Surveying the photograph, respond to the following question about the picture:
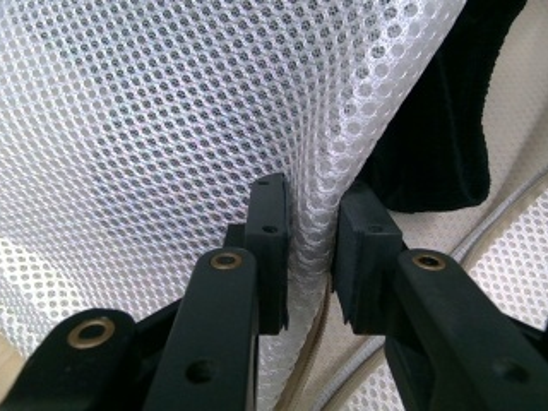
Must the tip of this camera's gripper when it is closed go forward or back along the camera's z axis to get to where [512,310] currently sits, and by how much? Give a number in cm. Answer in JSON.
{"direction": "forward", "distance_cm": 3.2}

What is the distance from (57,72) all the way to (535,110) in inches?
8.06

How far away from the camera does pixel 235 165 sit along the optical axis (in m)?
0.112

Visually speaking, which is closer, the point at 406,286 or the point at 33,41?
the point at 406,286

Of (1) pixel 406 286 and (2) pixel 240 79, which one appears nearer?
(1) pixel 406 286

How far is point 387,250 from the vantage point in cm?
7.6

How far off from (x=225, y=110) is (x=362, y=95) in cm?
4.3

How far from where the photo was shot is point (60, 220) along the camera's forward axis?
0.131m

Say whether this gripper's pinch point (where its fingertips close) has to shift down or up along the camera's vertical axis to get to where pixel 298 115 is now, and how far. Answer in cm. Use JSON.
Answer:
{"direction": "up", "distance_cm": 3.2}

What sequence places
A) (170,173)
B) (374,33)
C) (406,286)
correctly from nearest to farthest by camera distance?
1. (406,286)
2. (374,33)
3. (170,173)

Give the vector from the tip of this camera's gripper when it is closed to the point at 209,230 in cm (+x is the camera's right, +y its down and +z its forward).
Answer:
(-3.3, 0.2, 0.8)

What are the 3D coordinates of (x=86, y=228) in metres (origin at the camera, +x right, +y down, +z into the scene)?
(-0.065, 0.008, 0.130)

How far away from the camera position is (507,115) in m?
0.173

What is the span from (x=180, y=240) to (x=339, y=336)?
0.243 ft

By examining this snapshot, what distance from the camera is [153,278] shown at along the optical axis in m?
0.129

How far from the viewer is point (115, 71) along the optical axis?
126 mm

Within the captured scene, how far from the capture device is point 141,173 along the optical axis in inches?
4.74

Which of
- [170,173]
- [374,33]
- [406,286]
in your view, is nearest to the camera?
[406,286]

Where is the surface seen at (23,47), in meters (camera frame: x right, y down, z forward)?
(-0.088, -0.055, 0.130)

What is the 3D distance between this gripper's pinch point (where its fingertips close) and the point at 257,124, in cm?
3.5

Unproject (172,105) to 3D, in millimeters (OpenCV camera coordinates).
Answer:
(-31, -31, 115)

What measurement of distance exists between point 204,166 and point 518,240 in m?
0.130

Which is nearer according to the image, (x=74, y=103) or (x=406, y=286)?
(x=406, y=286)

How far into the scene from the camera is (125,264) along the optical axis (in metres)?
0.131

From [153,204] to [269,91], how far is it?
0.052 metres

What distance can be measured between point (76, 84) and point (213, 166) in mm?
61

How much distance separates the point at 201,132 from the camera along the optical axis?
0.375 feet
